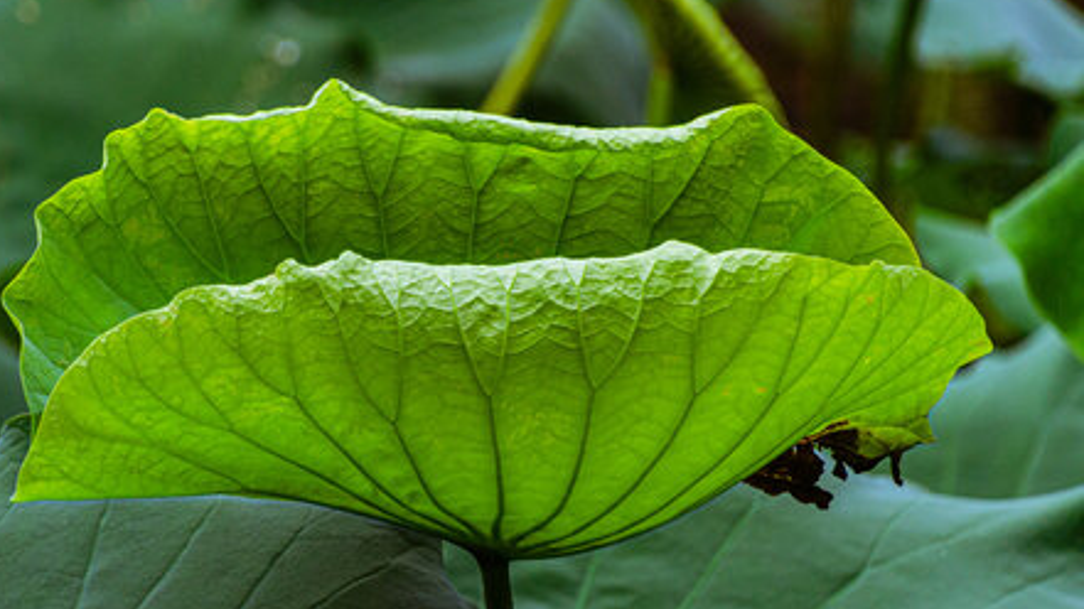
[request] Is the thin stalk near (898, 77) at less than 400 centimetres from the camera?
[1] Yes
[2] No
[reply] 1
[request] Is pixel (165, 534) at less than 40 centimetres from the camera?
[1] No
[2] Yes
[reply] 1
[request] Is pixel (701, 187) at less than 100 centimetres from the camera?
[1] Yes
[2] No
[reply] 1
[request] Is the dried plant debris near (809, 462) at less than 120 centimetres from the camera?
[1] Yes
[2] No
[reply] 1
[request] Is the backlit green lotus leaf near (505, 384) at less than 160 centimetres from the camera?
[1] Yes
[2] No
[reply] 1
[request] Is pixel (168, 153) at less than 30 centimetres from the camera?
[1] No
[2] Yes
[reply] 1
